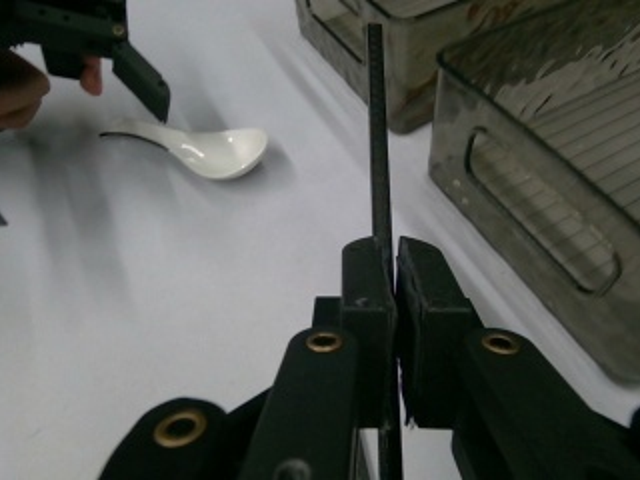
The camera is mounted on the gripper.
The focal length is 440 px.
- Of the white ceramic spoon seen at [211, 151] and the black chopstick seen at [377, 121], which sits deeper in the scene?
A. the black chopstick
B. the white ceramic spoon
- B
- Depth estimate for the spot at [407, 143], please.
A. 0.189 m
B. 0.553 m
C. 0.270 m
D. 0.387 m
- C
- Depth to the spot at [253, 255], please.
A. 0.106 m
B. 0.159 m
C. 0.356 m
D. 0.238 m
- D
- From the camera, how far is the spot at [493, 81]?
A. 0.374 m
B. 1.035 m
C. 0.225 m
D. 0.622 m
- C
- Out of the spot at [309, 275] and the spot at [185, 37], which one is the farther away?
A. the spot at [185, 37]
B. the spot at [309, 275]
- A
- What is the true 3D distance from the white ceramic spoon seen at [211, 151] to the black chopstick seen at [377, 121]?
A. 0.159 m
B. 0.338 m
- A
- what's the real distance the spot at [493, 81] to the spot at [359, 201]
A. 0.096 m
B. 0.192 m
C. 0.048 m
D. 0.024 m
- A
